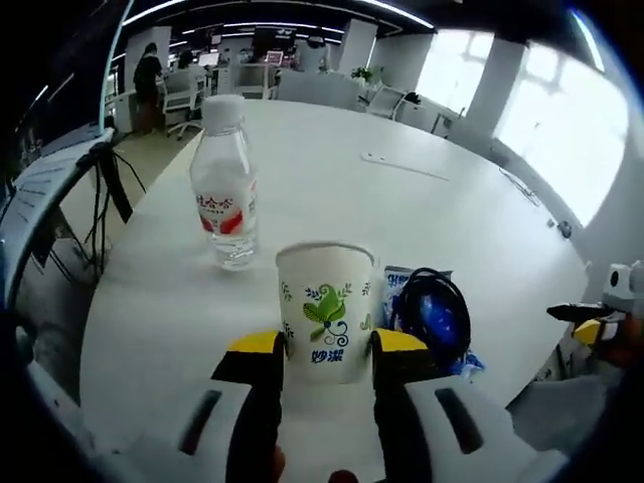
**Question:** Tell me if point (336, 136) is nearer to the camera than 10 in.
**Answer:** nope

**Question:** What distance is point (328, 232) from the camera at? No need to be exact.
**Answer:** roughly 12 in

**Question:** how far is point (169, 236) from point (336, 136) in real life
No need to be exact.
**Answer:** roughly 20 in

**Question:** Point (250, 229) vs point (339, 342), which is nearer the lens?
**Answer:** point (339, 342)

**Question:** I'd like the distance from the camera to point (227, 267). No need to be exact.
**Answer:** roughly 8 in

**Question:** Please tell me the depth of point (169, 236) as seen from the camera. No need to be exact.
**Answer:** roughly 9 in

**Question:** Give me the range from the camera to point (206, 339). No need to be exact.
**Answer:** roughly 6 in

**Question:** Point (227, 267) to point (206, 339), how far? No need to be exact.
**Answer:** roughly 3 in

